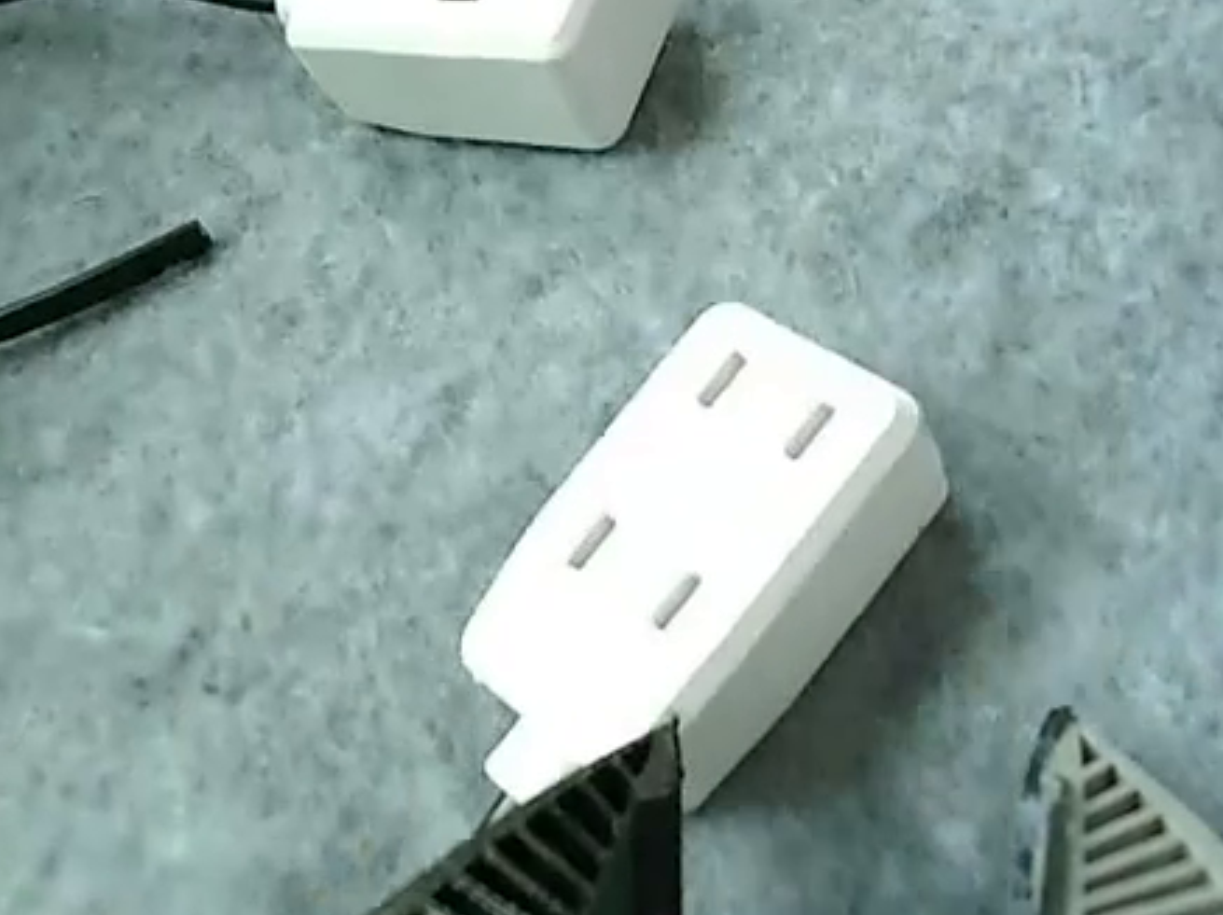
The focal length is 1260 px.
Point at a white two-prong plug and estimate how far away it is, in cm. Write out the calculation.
Pixel: (748, 502)
Edges: (566, 485), (809, 674)
Apparent span = √((809 - 566)² + (674 - 485)²) = 308 px
Physical span ≈ 3.3 cm
Distance from the camera = focal length · physical span / apparent span = 1260 · 3.3 / 308 = 13.5 cm
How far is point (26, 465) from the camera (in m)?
0.178
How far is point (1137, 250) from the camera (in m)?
0.148
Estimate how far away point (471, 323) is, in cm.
16.7
